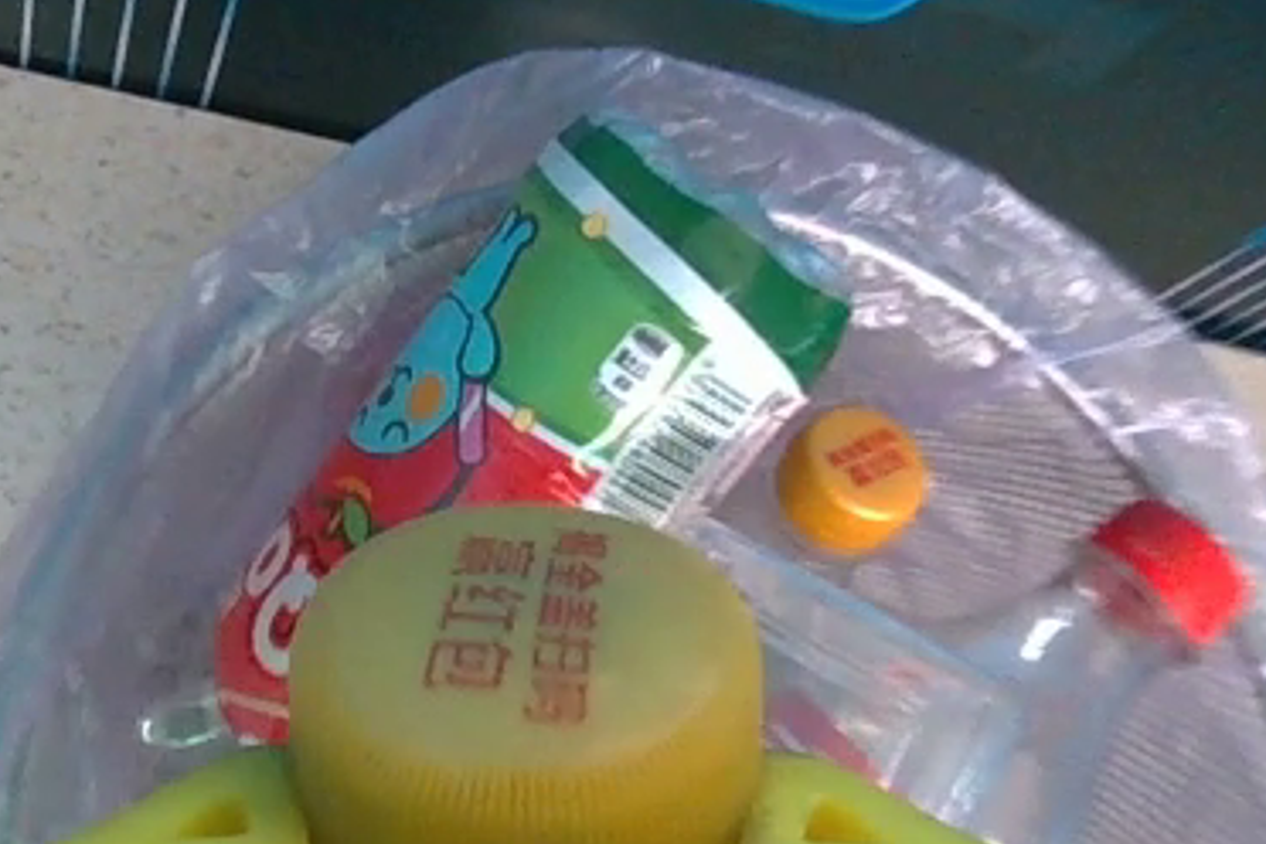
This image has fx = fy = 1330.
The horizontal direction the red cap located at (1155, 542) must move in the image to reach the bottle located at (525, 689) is left.
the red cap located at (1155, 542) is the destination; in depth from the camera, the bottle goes farther
